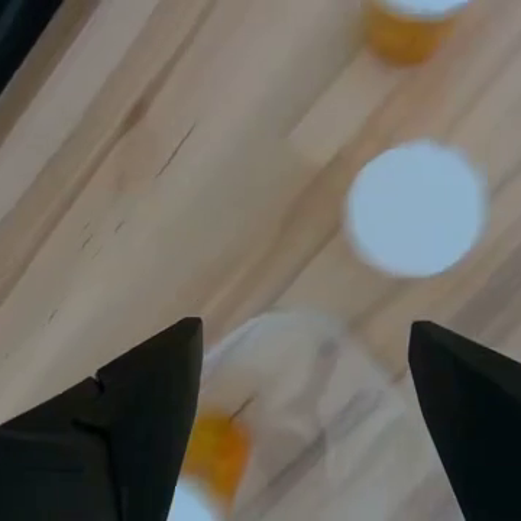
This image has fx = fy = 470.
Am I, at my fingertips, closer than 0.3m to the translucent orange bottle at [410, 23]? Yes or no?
Yes
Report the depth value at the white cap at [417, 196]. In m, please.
0.153m
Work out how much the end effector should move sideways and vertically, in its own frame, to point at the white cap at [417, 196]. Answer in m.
Right 0.038m, up 0.024m
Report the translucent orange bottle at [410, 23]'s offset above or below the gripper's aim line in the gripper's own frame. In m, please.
Up 0.079m
